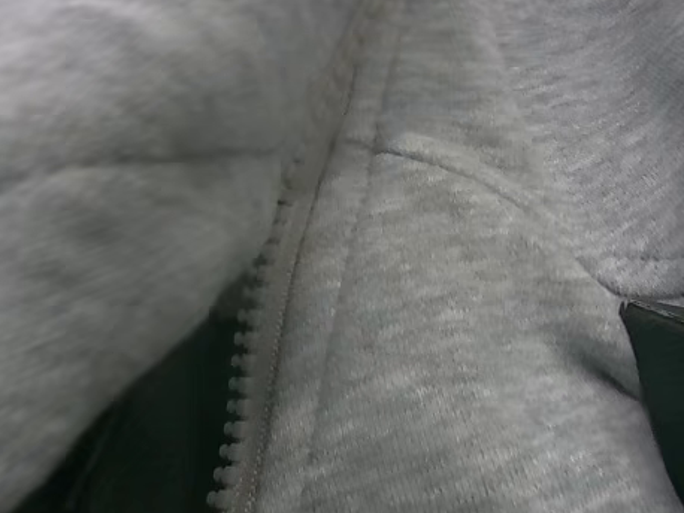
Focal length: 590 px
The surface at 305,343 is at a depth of 8cm.
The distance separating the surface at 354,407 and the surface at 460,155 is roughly 4cm.
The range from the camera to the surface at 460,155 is 10cm.
